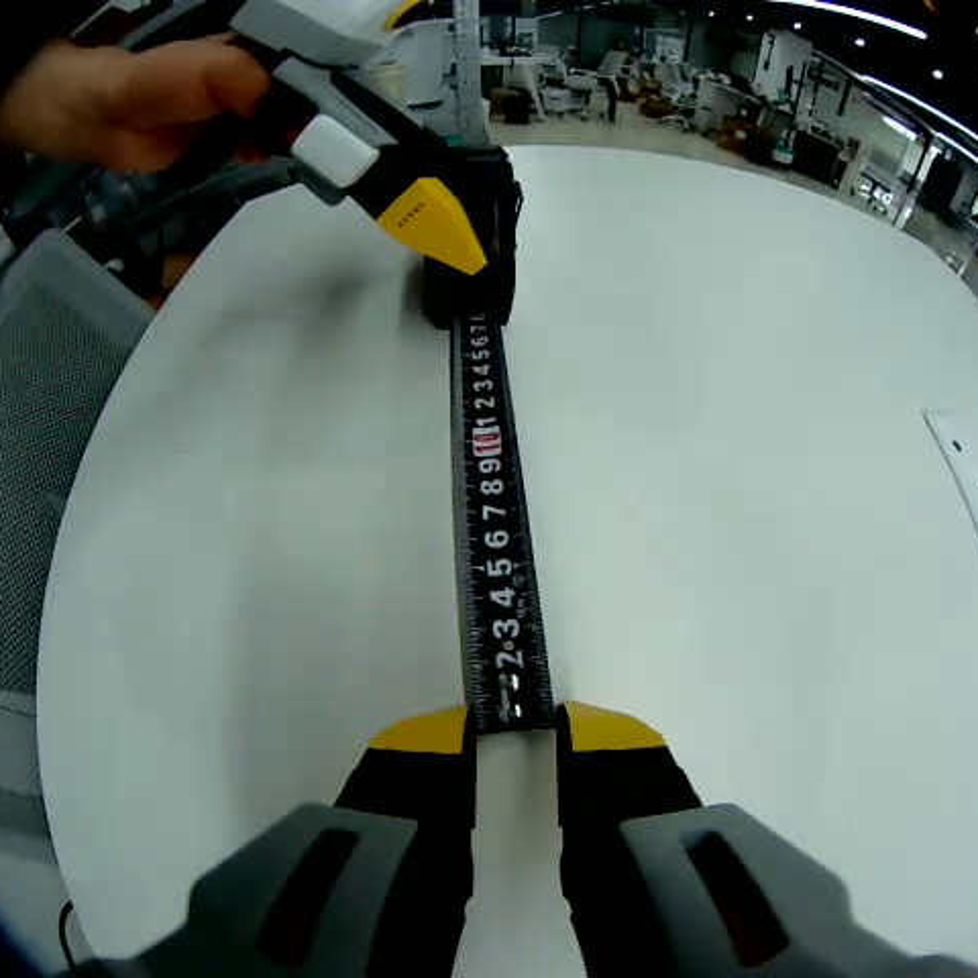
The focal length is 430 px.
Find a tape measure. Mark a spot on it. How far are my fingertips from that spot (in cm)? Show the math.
Where the fingertips would meet: at (535, 701), depth ≈ 12.5 cm
Tape measure: at (504, 650), depth ≈ 11.9 cm
Forward = object depth − fingertip depth = 11.9 − 12.5 = -0.6 cm
Right of the fingertips ≈ -0.9 cm
Down from the fingertips ≈ -2.0 cm
Straight-line distance = √(forward² + right² + down²) = √((-0.6)² + (-0.9)² + (-2.0)²) = 2.3 cm
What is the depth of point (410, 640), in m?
0.136
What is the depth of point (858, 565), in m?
0.149
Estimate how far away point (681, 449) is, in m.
0.174
